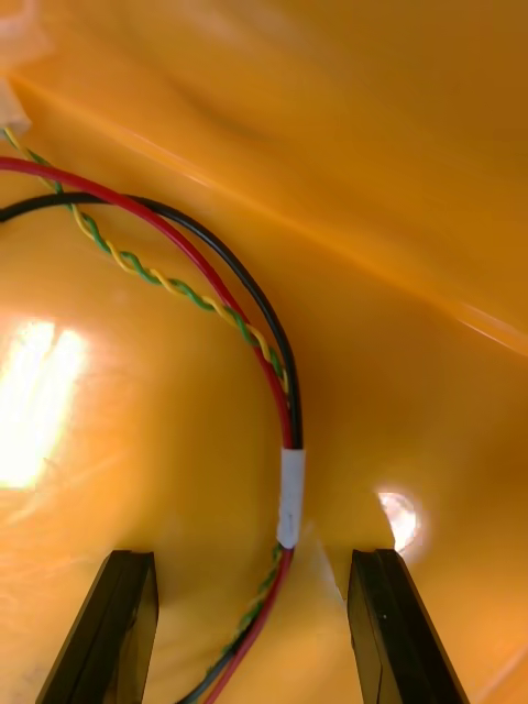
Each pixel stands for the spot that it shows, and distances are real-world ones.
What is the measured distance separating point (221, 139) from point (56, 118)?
1.07 inches

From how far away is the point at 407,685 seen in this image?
0.227 ft

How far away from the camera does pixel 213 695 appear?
0.112 metres

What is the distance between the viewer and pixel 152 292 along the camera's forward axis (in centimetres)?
8.0

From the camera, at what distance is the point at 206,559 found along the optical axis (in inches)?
3.91

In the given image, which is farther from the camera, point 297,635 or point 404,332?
point 297,635

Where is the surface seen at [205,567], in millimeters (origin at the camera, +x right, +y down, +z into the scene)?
(-11, 50, 100)

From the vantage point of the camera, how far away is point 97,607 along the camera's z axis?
8.2cm

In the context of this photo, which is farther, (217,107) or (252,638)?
(252,638)

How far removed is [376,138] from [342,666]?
0.406 feet

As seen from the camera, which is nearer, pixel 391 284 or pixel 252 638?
pixel 391 284

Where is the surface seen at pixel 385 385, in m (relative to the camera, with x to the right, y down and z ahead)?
(0.026, 0.007, 0.087)

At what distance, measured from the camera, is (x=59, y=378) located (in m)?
0.085

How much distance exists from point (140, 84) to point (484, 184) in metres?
0.061

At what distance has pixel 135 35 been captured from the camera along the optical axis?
0.222 feet

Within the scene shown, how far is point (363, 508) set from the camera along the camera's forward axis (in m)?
0.096

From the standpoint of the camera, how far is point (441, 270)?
0.080 meters

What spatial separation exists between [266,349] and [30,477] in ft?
0.190

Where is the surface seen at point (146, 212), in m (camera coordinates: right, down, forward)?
(-0.018, -0.024, 0.073)

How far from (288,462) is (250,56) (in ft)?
0.238
